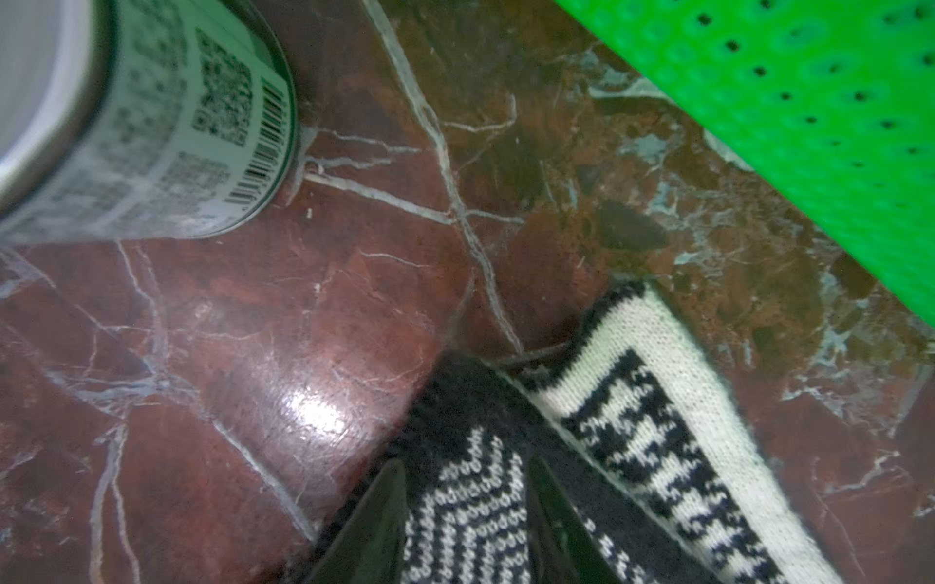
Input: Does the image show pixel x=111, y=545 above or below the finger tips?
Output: Pixel x=111, y=545 appears below the finger tips in the image.
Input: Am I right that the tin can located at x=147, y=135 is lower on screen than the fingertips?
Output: No.
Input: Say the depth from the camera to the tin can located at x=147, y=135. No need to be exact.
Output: The camera is 56 millimeters from the tin can located at x=147, y=135.
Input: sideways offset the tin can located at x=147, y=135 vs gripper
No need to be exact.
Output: 55 millimeters left, more or less.
